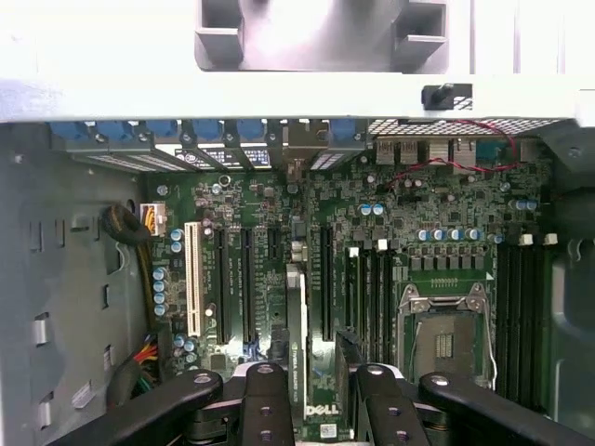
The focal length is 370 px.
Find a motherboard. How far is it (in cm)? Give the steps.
Location: (271, 262)
Edges: (154, 302), (498, 282)
Apparent size = √((498 - 154)² + (302 - 282)²) = 345 px
True size ≈ 27.3 cm
Depth = focal length · true size / apparent size = 370 · 27.3 / 345 = 29.3 cm
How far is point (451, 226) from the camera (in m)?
0.29
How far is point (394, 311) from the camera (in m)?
0.29
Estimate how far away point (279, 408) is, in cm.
8.4
